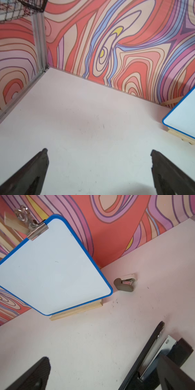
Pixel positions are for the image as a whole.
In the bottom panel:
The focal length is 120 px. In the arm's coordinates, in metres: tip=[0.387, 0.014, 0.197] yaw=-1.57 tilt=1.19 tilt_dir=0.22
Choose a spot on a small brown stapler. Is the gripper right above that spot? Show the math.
Small brown stapler: pixel (125, 282)
Going straight down, the gripper lands at: (150, 381)
Offset right in the image ~ -0.025 m
Offset up in the image ~ 0.243 m
Image right, in the arm's axes = (cos(yaw), sin(yaw)) = (cos(-1.57), sin(-1.57)) = (0.001, -1.000)
Image up, in the arm's axes = (-sin(yaw), cos(yaw)) = (1.000, 0.001)
Move = offset right * image right + offset up * image up = -0.025 * (0.001, -1.000) + 0.243 * (1.000, 0.001) = (0.243, 0.025) m
Target = tip + move = (0.387, 0.014) + (0.243, 0.025) = (0.630, 0.039) m
Distance to move = sqrt(0.243**2 + 0.025**2) = 0.244 m
Lined up (within 0.02 m)? 0.244 >= 0.02, so no
